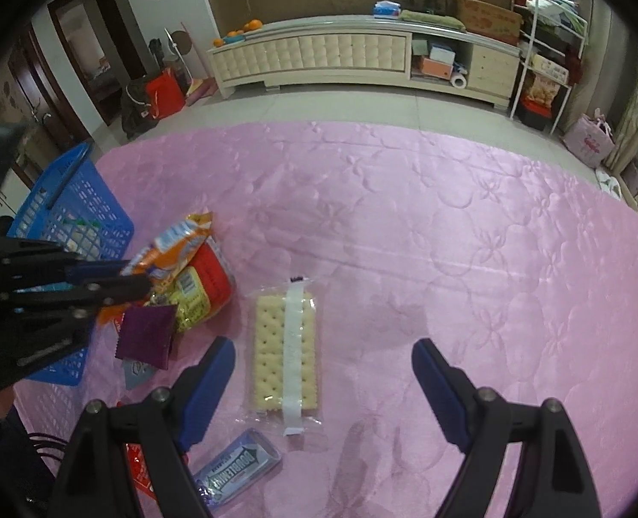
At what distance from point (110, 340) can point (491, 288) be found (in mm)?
341

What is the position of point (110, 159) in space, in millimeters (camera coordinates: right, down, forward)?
(-448, -219, 401)

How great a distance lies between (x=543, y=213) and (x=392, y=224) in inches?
6.64

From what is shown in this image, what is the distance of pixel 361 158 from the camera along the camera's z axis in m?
0.254

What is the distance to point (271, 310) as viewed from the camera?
0.171 meters

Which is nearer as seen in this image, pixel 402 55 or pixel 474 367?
pixel 474 367

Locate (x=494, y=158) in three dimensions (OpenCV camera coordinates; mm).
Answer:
(200, -117, 235)

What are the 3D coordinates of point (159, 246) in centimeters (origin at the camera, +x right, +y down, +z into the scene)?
(-10.2, -0.9, 14.5)

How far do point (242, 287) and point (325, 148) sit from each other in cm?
17.3

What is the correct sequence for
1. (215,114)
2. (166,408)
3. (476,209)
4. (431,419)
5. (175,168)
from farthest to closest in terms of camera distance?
(215,114) → (175,168) → (476,209) → (431,419) → (166,408)

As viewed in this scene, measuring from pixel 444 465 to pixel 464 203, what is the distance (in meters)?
0.211

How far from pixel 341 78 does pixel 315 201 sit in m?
1.290

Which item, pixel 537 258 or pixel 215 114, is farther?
pixel 215 114

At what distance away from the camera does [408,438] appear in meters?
0.128

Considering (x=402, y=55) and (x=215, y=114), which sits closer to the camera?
(x=402, y=55)

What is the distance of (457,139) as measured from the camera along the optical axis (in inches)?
10.07

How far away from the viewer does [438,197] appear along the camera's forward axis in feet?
0.709

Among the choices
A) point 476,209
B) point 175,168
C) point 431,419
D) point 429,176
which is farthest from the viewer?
point 175,168

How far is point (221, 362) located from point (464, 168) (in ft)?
0.886

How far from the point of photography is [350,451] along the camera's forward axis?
13.0cm

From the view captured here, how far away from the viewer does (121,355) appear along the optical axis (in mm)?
168

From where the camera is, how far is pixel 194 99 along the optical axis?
1.440m

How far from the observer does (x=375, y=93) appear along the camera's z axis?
112.3 cm
